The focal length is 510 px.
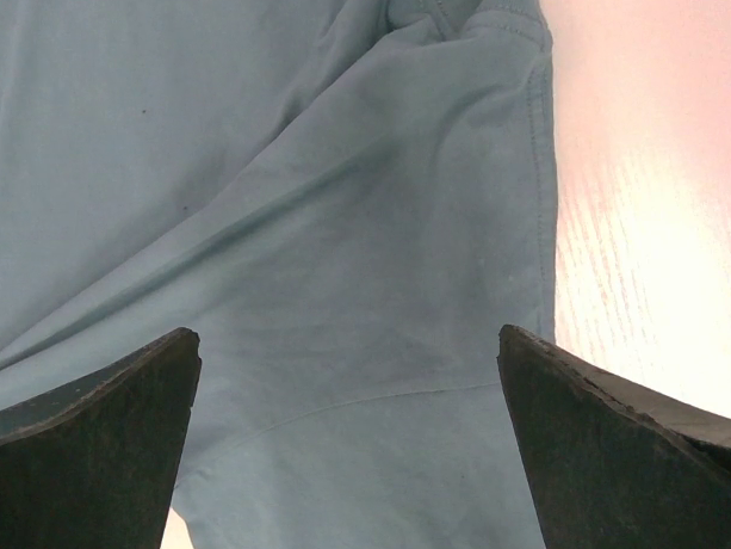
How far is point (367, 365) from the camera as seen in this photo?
10.62 inches

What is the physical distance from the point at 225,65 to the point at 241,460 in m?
0.222

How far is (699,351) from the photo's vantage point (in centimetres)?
23.0

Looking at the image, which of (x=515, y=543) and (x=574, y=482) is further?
(x=515, y=543)

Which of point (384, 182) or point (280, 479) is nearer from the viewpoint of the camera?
point (384, 182)

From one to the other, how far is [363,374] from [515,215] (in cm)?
11.1

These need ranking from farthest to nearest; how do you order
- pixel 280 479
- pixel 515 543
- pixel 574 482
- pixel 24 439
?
1. pixel 280 479
2. pixel 515 543
3. pixel 574 482
4. pixel 24 439

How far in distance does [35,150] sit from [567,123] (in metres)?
0.311

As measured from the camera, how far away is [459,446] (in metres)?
0.260

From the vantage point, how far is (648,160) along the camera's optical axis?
0.230 meters

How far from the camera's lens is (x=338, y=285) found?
0.888 ft

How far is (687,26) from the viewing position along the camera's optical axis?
223 millimetres

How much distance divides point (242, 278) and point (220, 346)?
4.2 cm

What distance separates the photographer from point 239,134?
27.9 centimetres

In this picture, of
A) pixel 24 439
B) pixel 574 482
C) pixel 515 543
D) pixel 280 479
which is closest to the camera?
pixel 24 439

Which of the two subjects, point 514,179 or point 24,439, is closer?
point 24,439

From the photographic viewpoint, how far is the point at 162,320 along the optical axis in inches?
11.80

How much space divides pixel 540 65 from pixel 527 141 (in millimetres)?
34

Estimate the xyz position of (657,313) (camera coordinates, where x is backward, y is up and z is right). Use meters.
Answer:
(-0.233, -0.018, 0.131)

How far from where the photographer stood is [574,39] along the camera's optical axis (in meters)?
0.234

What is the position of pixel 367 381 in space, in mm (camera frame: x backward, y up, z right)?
(-270, -56, 1)

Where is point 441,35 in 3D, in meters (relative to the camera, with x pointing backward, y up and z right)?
(-0.249, 0.115, 0.037)

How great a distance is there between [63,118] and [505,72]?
259mm
